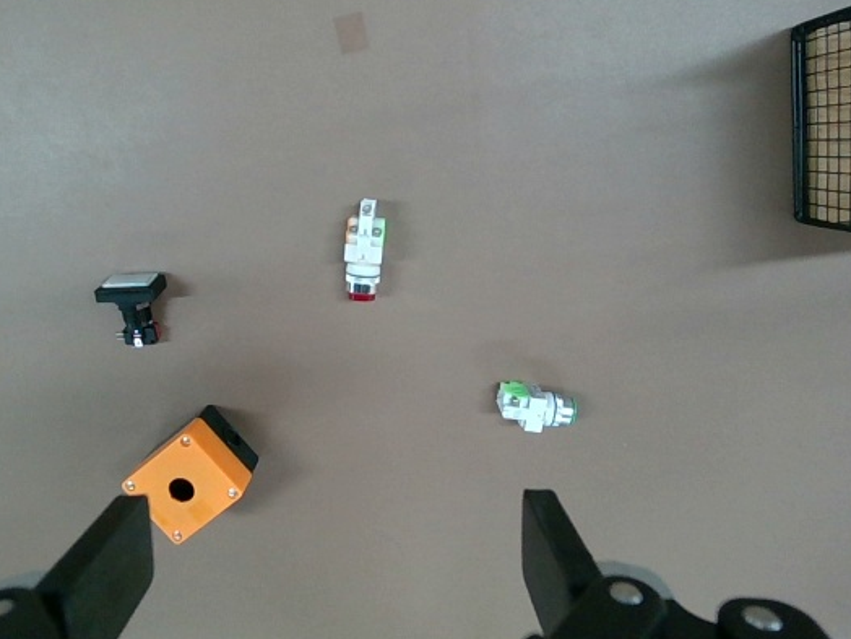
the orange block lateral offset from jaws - 13.9 cm to the left
